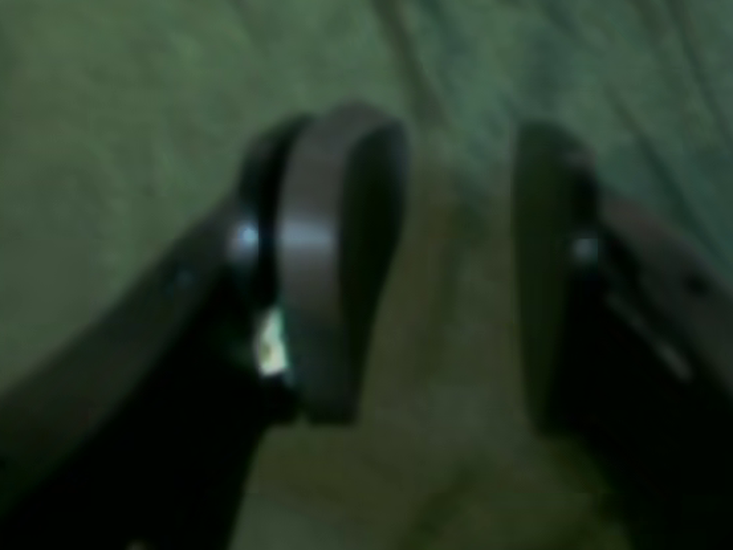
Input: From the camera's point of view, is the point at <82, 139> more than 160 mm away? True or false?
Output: true
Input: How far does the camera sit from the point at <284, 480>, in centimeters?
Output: Looks like 21.7 cm.
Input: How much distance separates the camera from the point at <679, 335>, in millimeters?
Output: The depth is 71 mm.
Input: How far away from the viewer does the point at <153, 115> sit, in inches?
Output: 9.2 in from the camera.
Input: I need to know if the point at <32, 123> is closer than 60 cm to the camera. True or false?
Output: true
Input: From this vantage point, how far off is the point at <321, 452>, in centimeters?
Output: It's roughly 21.0 cm from the lens.
